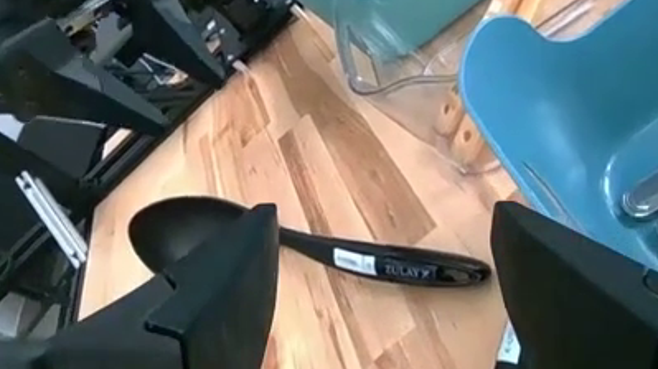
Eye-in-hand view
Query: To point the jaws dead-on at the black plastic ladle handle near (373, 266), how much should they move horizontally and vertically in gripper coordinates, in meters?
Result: right 0.008 m / down 0.142 m
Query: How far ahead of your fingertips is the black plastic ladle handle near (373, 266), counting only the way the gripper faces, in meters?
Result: 0.188 m
